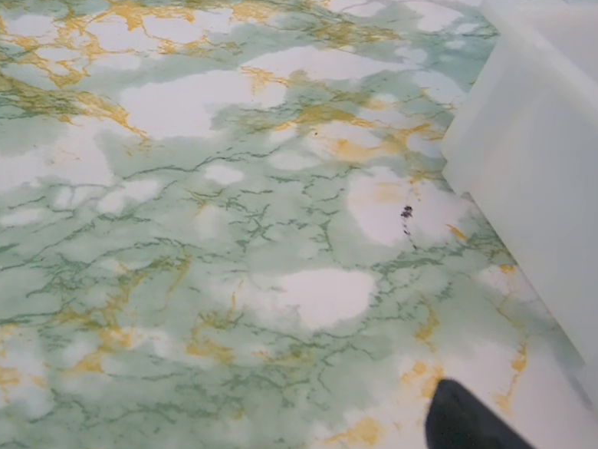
Q1. Could you estimate how far the spot at 404,328 is from the camera?
1. 142 millimetres 2. 227 millimetres
A1. 2.

Q2. Which object has the greater depth, the spot at 510,347 or the spot at 340,65?
1. the spot at 340,65 2. the spot at 510,347
A2. 1.

Q3. The spot at 534,207 is how far from the camera?
1. 109 millimetres 2. 162 millimetres 3. 240 millimetres 4. 356 millimetres
A3. 3.

Q4. Please report the distance between the lens and the spot at 320,321.
1. 218 millimetres 2. 133 millimetres
A4. 1.

Q5. What's the camera's distance to the spot at 133,133?
1. 118 millimetres 2. 242 millimetres 3. 169 millimetres 4. 346 millimetres
A5. 2.

Q6. From the spot at 133,133, how far is the spot at 510,347?
1. 176 millimetres 2. 112 millimetres 3. 277 millimetres 4. 71 millimetres
A6. 1.

